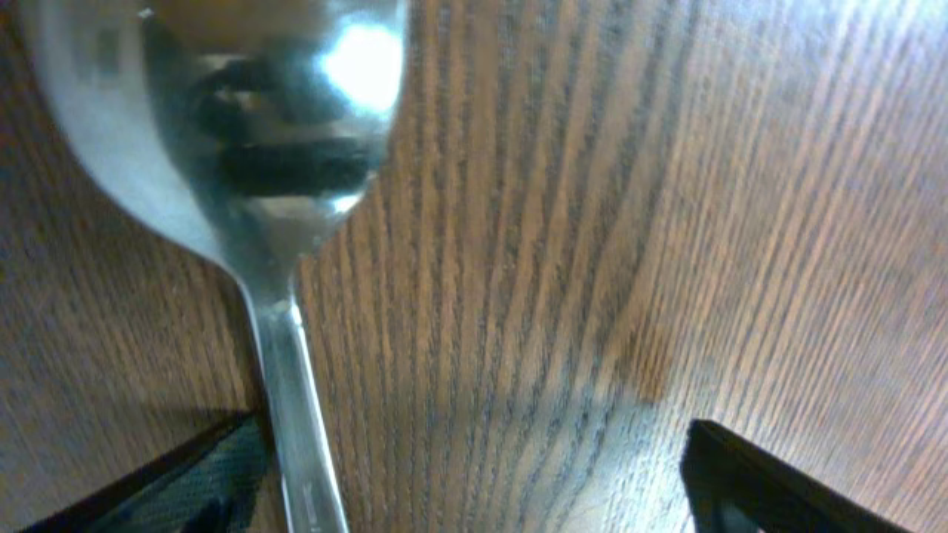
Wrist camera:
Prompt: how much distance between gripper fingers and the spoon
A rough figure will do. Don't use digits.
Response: Seventy-three millimetres

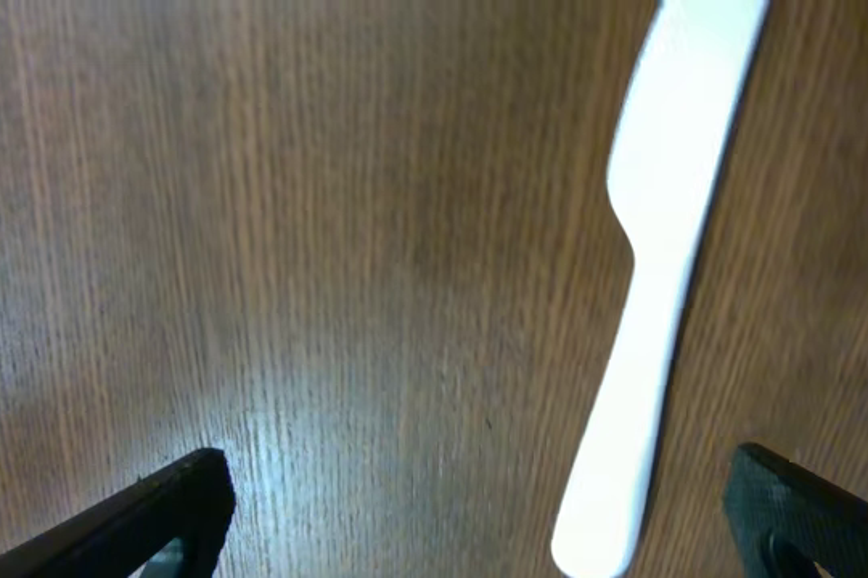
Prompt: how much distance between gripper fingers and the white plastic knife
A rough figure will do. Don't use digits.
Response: Ninety-six millimetres

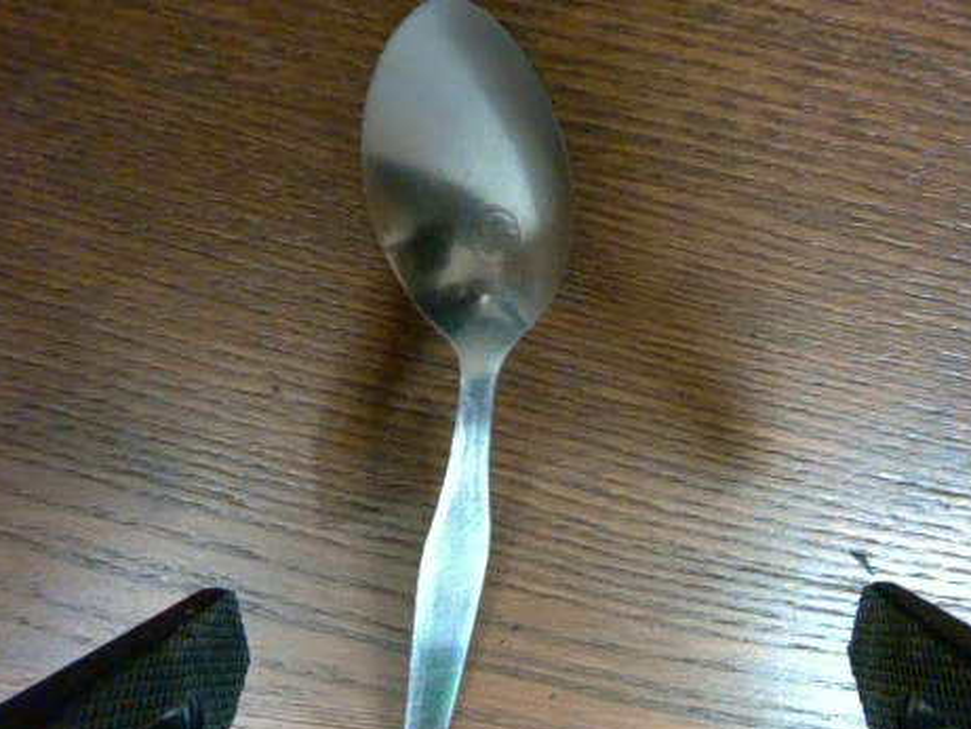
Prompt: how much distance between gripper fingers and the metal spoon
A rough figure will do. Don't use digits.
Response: Sixty-four millimetres

